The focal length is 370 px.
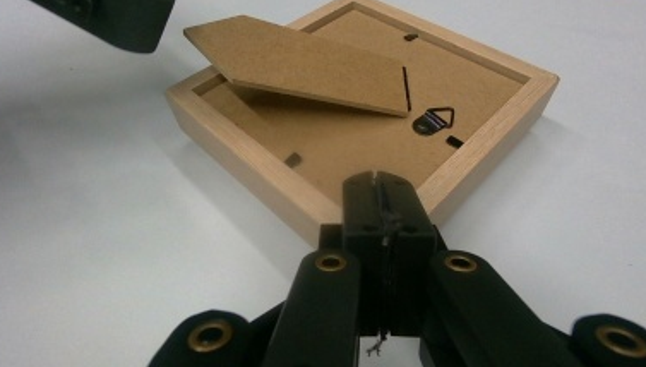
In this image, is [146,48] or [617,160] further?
[617,160]

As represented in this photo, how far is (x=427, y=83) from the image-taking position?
16.1 centimetres

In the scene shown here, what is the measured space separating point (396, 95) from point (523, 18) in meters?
0.152

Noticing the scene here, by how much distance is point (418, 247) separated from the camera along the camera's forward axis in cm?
7.4

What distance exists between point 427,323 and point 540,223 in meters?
0.095

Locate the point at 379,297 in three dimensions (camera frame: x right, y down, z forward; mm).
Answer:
(12, 24, 78)

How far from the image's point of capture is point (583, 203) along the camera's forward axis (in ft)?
0.488

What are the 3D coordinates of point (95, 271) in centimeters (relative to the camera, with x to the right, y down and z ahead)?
(-8.7, 3.4, 14.4)

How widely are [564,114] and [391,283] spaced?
0.160 m

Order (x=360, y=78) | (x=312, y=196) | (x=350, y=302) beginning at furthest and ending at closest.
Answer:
(x=360, y=78) → (x=312, y=196) → (x=350, y=302)

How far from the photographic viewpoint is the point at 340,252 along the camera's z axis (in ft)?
0.247

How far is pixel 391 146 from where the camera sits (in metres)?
0.139

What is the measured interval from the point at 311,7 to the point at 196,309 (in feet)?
0.706

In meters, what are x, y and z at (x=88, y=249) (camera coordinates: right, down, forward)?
(-0.093, 0.026, 0.150)

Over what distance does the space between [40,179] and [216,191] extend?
8.4 centimetres

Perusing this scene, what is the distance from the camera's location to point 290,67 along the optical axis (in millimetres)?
143

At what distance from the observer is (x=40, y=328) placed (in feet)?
0.431

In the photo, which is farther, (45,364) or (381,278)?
(45,364)

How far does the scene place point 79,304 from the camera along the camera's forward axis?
13.6 cm

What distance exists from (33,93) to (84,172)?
0.267ft

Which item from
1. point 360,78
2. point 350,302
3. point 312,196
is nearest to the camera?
point 350,302

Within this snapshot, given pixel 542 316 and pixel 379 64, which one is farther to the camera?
pixel 379 64

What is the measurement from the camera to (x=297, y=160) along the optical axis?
13.8 centimetres
